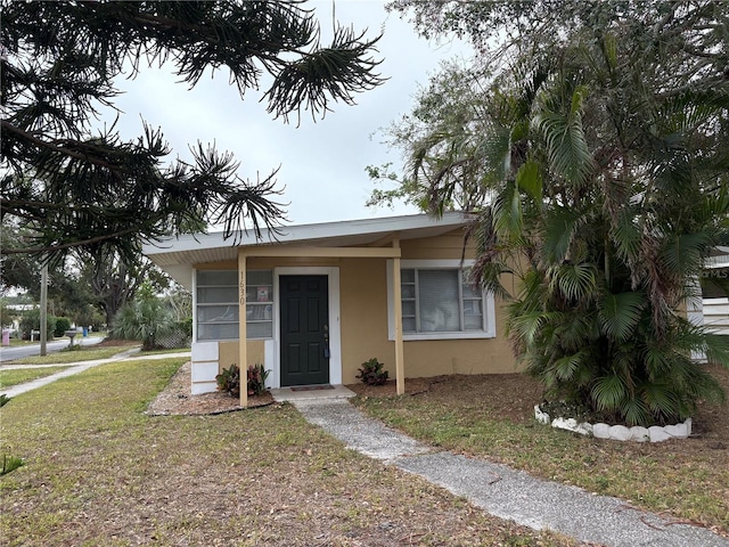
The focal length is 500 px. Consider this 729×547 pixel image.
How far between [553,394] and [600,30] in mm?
4105

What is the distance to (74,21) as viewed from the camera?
105 inches

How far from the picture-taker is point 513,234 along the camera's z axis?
495cm

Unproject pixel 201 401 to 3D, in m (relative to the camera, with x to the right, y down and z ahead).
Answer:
(-2.53, 1.98, 7.77)

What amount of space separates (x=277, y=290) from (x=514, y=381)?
14.6ft

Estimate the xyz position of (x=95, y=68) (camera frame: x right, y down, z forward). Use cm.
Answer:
(-162, -123, 302)

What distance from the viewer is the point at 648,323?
536cm

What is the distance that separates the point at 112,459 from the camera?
4895mm

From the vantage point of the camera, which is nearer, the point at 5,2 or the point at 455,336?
the point at 5,2

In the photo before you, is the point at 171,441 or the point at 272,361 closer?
the point at 171,441

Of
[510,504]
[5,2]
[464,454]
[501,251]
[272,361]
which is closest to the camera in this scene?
[5,2]

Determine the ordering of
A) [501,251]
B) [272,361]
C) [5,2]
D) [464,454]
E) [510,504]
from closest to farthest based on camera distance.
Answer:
[5,2], [510,504], [464,454], [501,251], [272,361]

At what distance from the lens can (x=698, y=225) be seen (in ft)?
17.4

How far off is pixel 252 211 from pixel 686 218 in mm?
4738

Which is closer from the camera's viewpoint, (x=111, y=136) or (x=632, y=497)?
(x=111, y=136)

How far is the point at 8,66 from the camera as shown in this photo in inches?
106

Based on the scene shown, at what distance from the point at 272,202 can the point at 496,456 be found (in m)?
3.45

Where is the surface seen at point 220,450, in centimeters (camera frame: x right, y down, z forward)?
(-149, 183, 519)

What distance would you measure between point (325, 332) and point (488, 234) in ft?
12.6

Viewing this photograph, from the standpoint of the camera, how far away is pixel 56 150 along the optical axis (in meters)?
2.70

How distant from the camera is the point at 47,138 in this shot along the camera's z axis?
2740mm

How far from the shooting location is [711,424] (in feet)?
19.5

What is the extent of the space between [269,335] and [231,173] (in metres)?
6.10
